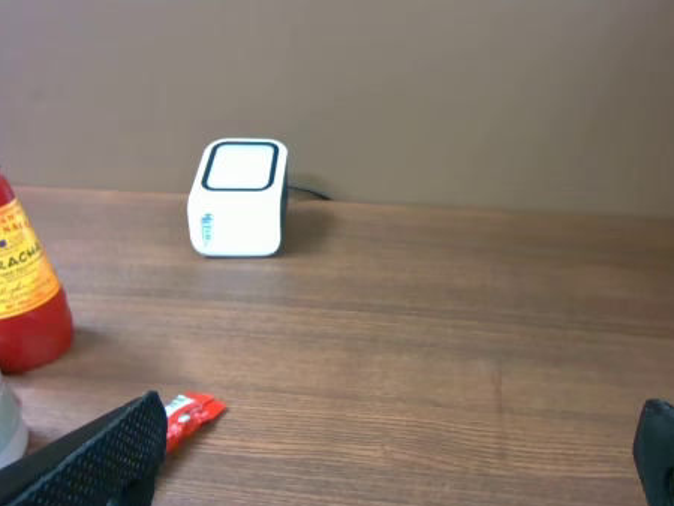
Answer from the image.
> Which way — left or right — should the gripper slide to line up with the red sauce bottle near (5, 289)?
left
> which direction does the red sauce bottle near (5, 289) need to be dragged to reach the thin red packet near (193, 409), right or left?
right
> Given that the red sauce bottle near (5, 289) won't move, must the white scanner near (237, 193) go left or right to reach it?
left
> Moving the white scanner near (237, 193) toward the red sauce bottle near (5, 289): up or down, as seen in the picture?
down
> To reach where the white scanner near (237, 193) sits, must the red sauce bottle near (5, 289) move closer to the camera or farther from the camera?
farther
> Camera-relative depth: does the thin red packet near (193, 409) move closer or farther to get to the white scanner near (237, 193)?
farther
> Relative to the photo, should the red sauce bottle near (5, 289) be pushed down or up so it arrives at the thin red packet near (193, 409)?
down
